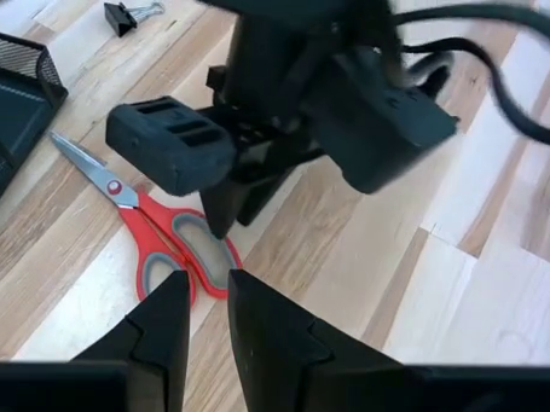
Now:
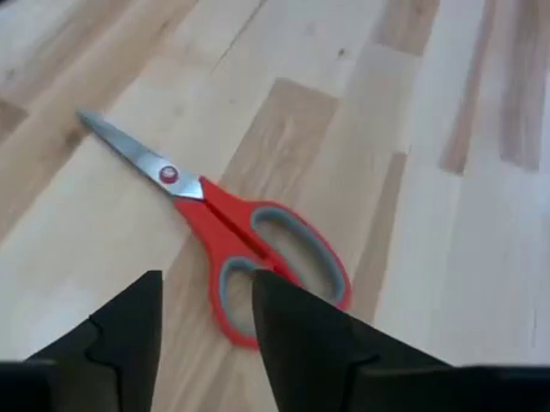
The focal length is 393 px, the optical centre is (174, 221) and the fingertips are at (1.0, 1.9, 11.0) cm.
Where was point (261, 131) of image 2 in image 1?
[299, 199]
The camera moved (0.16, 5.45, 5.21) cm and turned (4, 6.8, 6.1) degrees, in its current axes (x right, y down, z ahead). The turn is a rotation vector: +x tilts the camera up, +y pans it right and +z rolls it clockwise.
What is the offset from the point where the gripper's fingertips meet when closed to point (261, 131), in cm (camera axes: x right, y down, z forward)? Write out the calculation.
Match in image 1: (299, 199)
Lens distortion: small
With the camera's turn undone = (299, 199) rotated by (-4, -6.8, -6.1) degrees = (248, 216)
Disparity in y = 216 - 131 = 85 px
Pixels from centre = 216 - 221 = -5 px
Depth = (focal length × move down - pixels from centre × move ahead) / disparity = (393 × 5.45 - (-5) × 5.21) / 85 = (2141.85 - (-26.05)) / 85 = 2167.9 / 85 = 25.5 cm
Right of the camera = (x - centre x) × depth / focal length = (261 - 174) × 25.5 / 393 = 5.6 cm
Down from the camera = (y - centre y) × depth / focal length = (131 - 221) × 25.5 / 393 = -5.8 cm
From the fingertips = (right, down, depth) - fingertips = (5.6, -5.8, 25.5) - (1.0, 1.9, 11.0) = (4.6, -7.7, 14.5) cm
Between the fingers? no
